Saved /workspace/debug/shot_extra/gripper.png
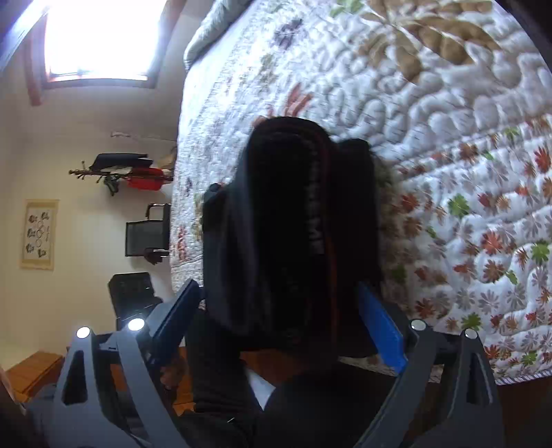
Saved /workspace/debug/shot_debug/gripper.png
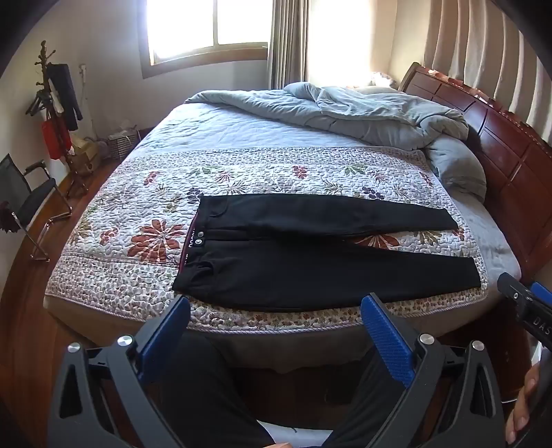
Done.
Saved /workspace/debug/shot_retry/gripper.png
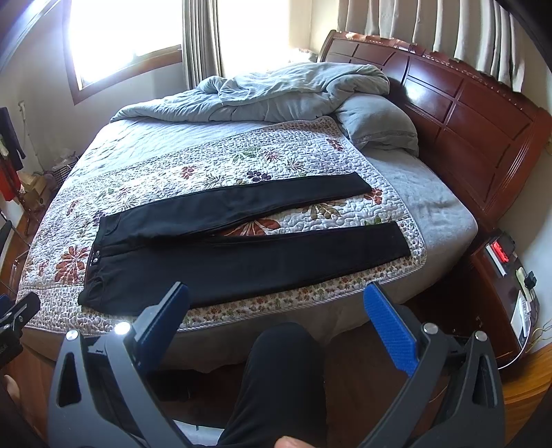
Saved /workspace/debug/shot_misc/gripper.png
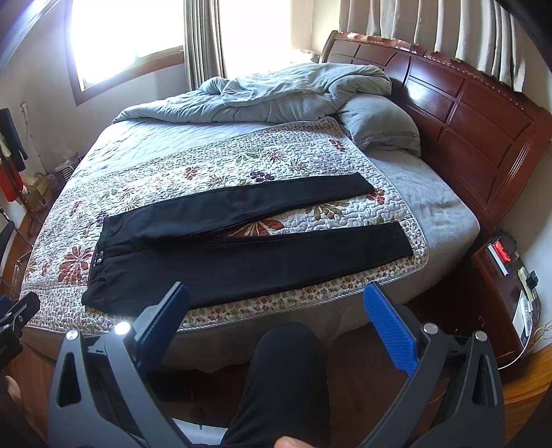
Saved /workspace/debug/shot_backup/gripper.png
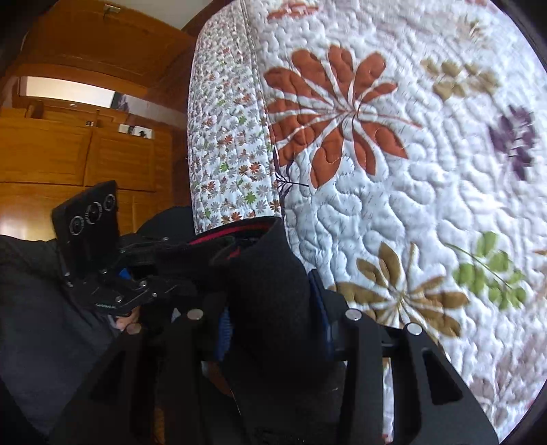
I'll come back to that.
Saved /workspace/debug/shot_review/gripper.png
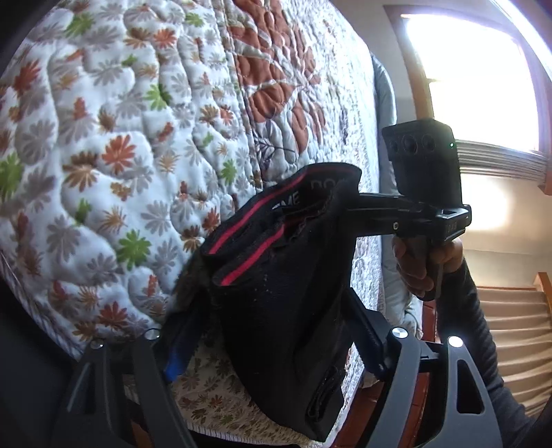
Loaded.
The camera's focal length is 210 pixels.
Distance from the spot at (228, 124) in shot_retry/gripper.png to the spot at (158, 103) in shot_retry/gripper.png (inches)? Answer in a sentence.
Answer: It's about 27.1 inches.
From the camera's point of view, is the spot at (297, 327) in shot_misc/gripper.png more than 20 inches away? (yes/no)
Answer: no
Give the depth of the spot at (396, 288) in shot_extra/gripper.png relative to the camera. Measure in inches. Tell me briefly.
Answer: About 4.7 inches.
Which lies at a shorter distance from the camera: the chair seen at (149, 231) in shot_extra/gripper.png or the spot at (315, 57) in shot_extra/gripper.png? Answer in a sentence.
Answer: The spot at (315, 57) in shot_extra/gripper.png sits closer.
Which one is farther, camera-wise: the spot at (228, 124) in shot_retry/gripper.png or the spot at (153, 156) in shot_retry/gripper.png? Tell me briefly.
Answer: Looks like the spot at (228, 124) in shot_retry/gripper.png.
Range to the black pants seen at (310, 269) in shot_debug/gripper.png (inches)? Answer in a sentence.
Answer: I'd say 19.5 inches.
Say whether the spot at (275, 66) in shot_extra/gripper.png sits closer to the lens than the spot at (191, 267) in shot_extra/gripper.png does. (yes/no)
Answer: yes
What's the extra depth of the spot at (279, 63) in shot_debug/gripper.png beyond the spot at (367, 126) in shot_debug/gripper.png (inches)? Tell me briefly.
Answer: Looks like 23.8 inches.
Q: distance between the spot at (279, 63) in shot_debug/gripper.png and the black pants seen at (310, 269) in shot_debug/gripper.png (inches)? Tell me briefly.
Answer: 79.1 inches
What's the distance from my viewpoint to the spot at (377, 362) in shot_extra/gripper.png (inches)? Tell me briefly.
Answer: 4.9 inches or so.
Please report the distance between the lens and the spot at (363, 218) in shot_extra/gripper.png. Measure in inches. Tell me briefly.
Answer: 5.0 inches, roughly.
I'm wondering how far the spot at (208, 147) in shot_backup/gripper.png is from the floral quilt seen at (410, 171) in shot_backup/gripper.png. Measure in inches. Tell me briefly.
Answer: Just about 9.9 inches.
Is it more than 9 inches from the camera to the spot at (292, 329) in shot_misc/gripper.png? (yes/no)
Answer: yes
